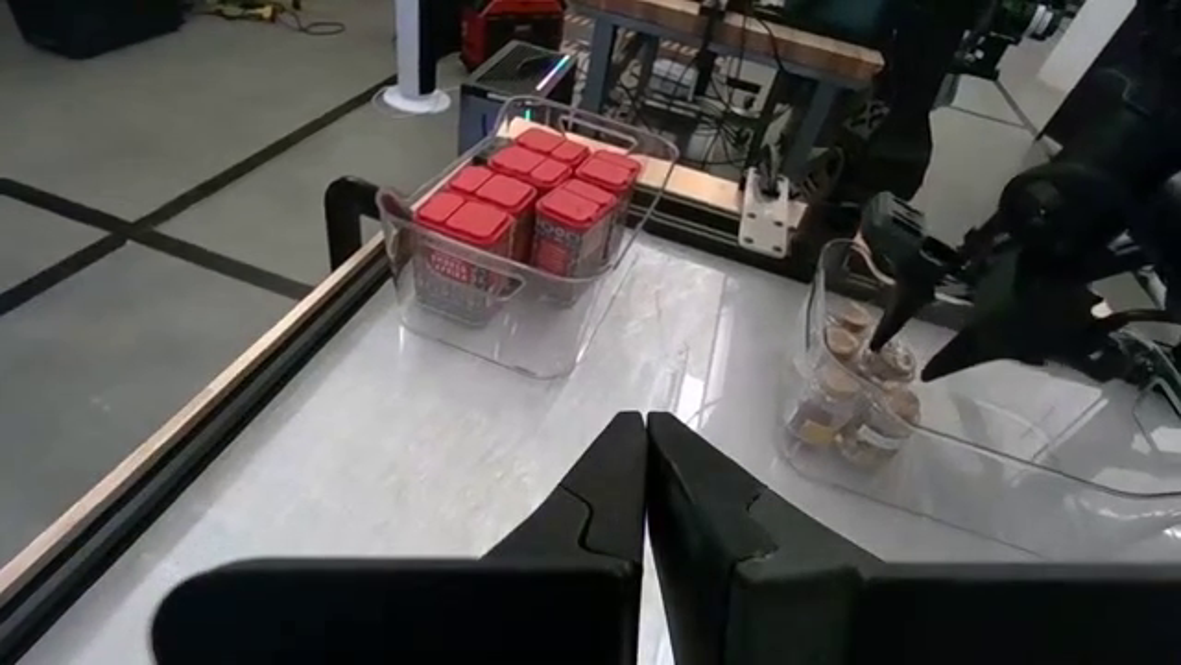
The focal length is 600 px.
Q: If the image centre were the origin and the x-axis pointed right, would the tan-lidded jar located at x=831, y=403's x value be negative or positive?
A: Positive
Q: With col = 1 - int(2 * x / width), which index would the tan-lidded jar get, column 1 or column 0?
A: Column 0
